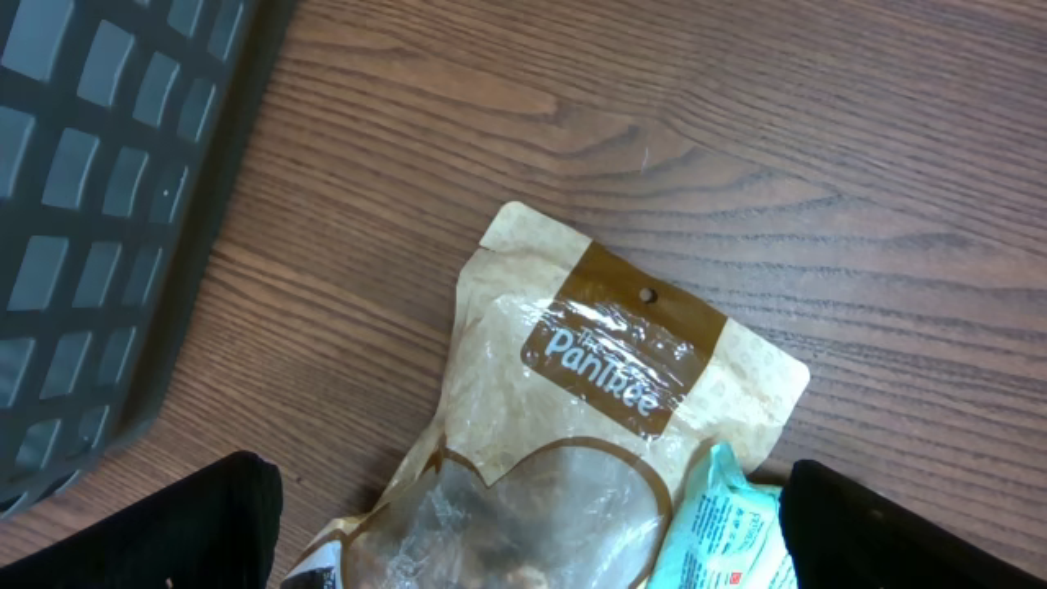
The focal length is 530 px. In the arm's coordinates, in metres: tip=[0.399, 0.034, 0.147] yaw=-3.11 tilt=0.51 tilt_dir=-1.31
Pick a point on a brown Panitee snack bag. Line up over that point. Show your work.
Brown Panitee snack bag: pixel (606, 377)
Going straight down, the gripper lands at: (562, 389)
Gap right in the picture ≈ 0.018 m
Gap up in the picture ≈ 0.004 m
Picture right, in the arm's axes = (cos(yaw), sin(yaw)) = (cos(-3.11), sin(-3.11)) = (-1.000, -0.032)
Picture up, in the arm's axes = (-sin(yaw), cos(yaw)) = (0.032, -1.000)
Move = gap right × picture right + gap up × picture up = 0.018 × (-1.000, -0.032) + 0.004 × (0.032, -1.000) = (-0.018, -0.005) m
New position = tip + move = (0.399, 0.034) + (-0.018, -0.005) = (0.381, 0.029) m
Distance to move = √((-0.018)² + (-0.005)²) = 0.019 m
Already lined up (within 0.02 m)? 0.019 < 0.02, so yes
